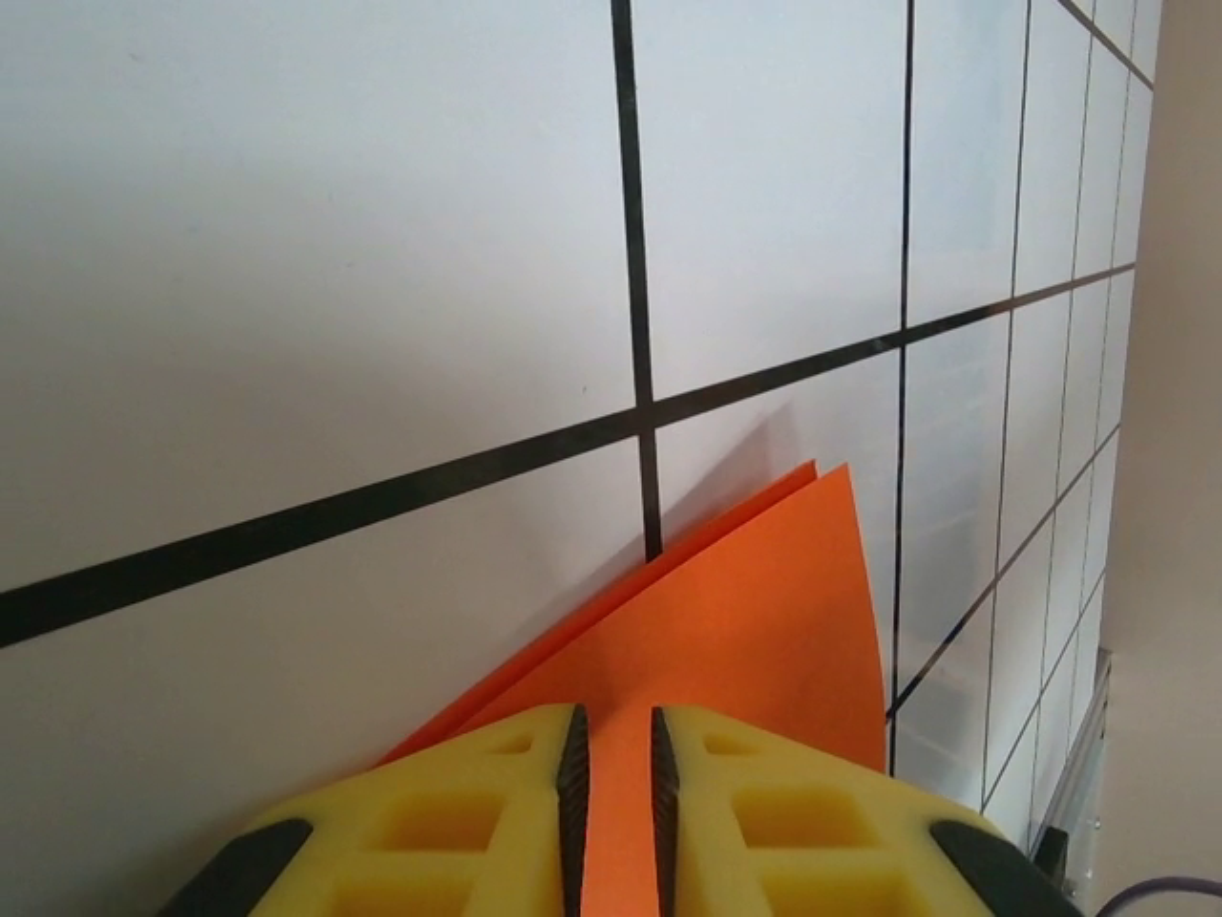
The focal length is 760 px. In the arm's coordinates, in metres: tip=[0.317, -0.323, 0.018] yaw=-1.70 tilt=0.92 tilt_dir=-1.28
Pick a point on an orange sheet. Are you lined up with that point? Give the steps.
Orange sheet: pixel (455, 717)
Going straight down, the gripper lands at: (557, 713)
Offset right in the picture: about -0.017 m
Offset up in the picture: about 0.006 m
Picture right, in the arm's axes = (cos(yaw), sin(yaw)) = (cos(-1.70), sin(-1.70)) = (-0.129, -0.992)
Picture up, in the arm's axes = (-sin(yaw), cos(yaw)) = (0.992, -0.129)
Move = offset right * picture right + offset up * picture up = -0.017 * (-0.129, -0.992) + 0.006 * (0.992, -0.129) = (0.008, 0.016) m
New position = tip + move = (0.317, -0.323) + (0.008, 0.016) = (0.325, -0.307) m
Length of the move = sqrt(0.008^2 + 0.016^2) = 0.018 m
Lined up (within 0.02 m)? 0.018 < 0.02, so yes
